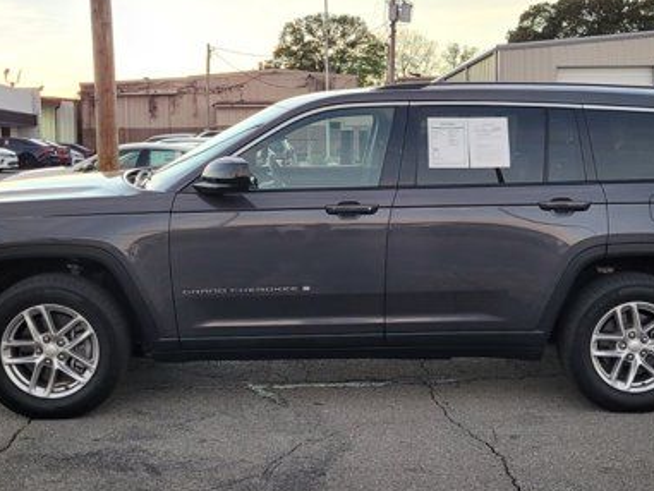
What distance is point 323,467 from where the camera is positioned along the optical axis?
4414mm

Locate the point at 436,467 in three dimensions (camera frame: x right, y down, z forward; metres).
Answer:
(0.53, 1.08, 4.39)

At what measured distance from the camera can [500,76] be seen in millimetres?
27048

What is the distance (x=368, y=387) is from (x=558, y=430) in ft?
4.42

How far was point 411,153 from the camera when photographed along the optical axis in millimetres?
5146

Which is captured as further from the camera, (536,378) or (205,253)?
(536,378)

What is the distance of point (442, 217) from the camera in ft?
16.5

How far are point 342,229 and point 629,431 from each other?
1.92 meters

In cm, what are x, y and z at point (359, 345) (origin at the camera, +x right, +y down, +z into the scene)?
(19, 57, 514)

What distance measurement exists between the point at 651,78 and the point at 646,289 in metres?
24.4

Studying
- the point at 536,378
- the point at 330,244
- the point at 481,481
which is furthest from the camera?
the point at 536,378

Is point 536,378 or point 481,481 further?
point 536,378

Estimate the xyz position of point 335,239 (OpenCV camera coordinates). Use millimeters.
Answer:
(49, -34, 5024)

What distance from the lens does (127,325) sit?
16.9 feet

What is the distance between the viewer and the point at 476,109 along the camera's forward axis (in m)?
5.19

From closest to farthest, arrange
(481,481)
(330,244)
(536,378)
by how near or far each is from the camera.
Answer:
(481,481) < (330,244) < (536,378)

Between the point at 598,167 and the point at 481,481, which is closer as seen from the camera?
the point at 481,481

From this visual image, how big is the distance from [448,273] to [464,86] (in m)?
1.16

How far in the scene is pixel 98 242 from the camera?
5.02 meters

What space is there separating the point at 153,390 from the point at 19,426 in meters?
0.90

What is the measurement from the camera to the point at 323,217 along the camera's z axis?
5.02 m

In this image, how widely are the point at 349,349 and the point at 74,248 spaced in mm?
1618

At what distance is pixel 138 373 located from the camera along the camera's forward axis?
6150 millimetres
